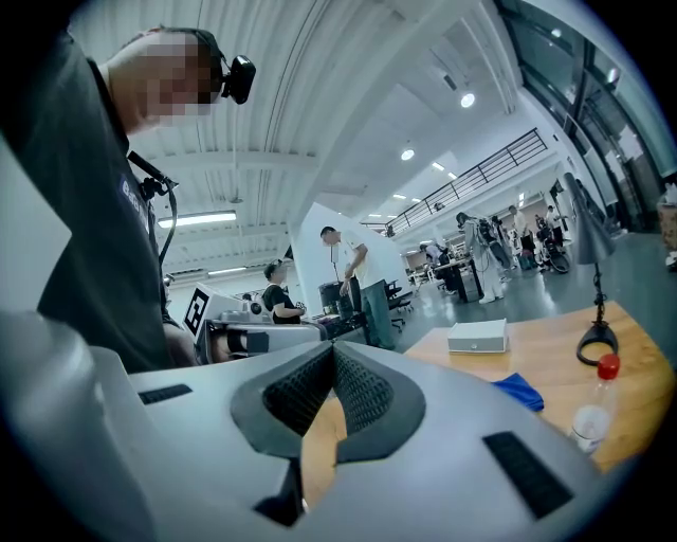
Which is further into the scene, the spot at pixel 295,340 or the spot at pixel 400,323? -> The spot at pixel 400,323
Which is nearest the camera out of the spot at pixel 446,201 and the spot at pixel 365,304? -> The spot at pixel 365,304
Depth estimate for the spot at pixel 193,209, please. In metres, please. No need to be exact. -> 1.9 m
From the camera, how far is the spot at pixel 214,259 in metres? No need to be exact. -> 3.8 m
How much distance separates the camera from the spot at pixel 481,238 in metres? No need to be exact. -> 1.8 m
